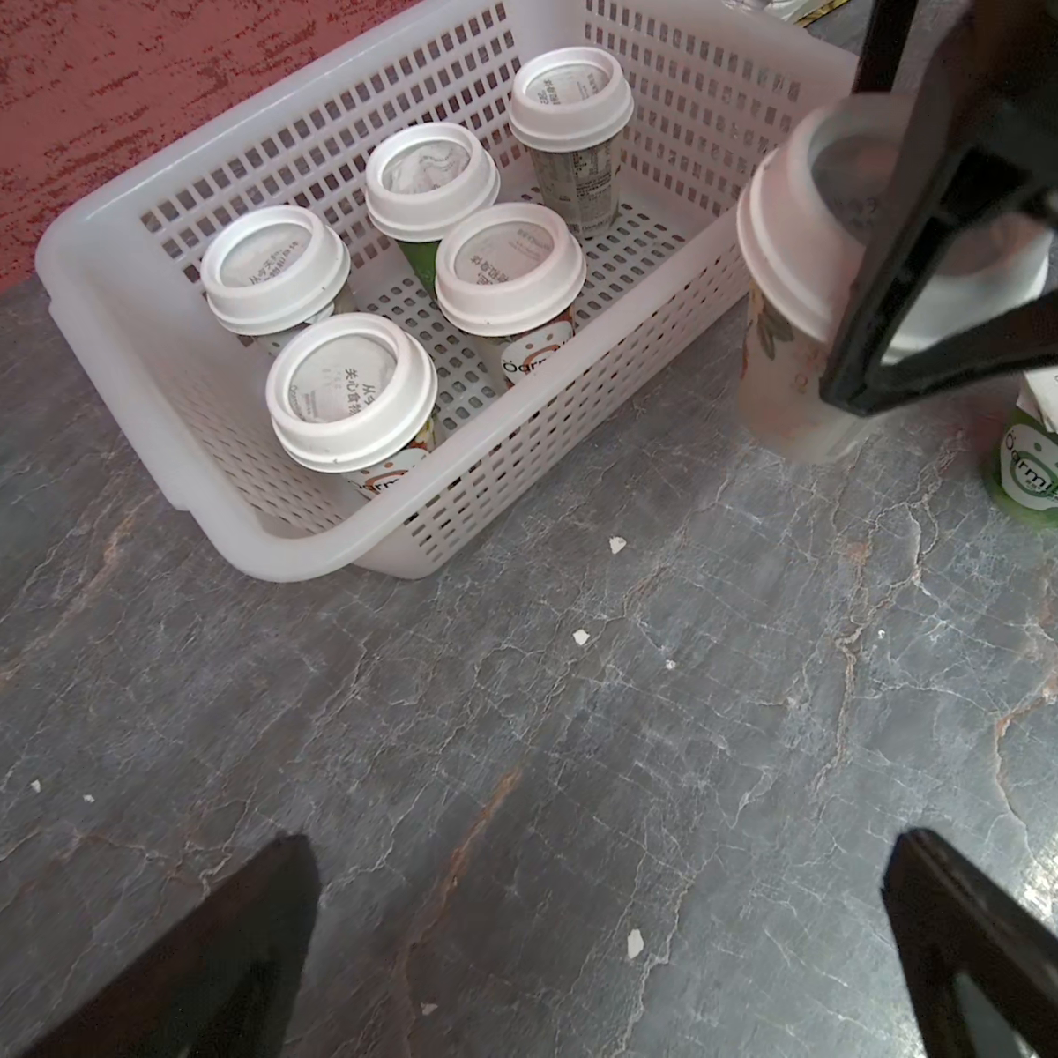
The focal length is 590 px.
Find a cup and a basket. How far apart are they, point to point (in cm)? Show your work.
Cup: at (593, 112), depth ≈ 32.5 cm
Basket: at (728, 75), depth ≈ 32.9 cm
Offset in the image plane ≈ 7.8 cm
Depth offset = 32.9 - 32.5 = 0.4 cm
Straight-line distance = √(offset in the image plane² + depth offset²) = √(7.8² + 0.4²) = 7.8 cm
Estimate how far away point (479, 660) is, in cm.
28.1
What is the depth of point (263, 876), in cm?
8.2
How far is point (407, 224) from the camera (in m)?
0.308
